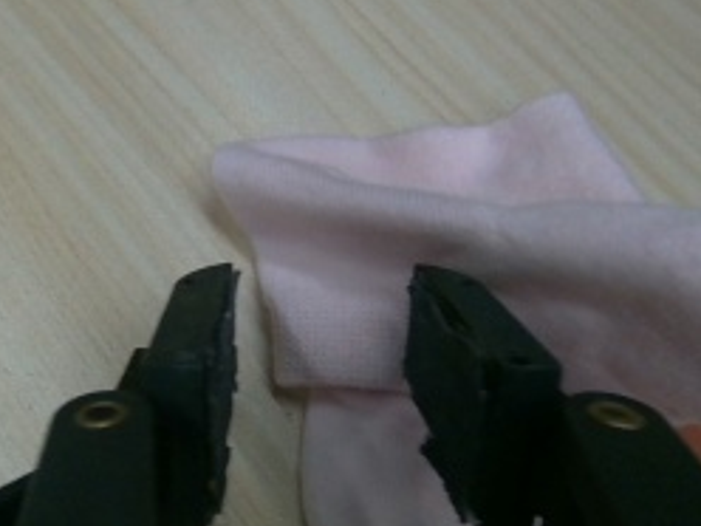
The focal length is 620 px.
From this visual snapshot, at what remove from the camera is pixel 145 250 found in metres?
0.120

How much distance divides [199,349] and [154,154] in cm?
6.7

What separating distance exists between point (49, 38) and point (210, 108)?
0.041 m

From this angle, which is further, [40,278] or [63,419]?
[40,278]

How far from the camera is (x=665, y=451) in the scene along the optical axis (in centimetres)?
6.6

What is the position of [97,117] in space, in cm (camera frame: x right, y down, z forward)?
(-5.5, -3.2, 12.7)

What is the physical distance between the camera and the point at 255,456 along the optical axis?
0.111 meters

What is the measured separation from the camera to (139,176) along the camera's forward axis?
125 mm

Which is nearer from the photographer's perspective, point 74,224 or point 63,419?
point 63,419

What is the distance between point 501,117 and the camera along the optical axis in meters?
0.145

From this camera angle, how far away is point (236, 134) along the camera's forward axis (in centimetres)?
13.2

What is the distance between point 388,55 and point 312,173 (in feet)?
0.174

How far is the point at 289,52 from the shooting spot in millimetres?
141

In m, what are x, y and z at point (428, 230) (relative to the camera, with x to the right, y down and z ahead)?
(0.012, -0.005, 0.100)

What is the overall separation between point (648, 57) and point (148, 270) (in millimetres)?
128

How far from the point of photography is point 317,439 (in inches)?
4.42

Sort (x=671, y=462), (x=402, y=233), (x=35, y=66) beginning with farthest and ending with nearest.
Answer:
1. (x=35, y=66)
2. (x=402, y=233)
3. (x=671, y=462)

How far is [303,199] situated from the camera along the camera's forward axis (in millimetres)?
101

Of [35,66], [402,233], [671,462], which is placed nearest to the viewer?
[671,462]

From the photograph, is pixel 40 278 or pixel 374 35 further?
pixel 374 35

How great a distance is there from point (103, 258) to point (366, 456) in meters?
0.064

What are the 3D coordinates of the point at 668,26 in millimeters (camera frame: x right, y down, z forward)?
(77, -58, 162)
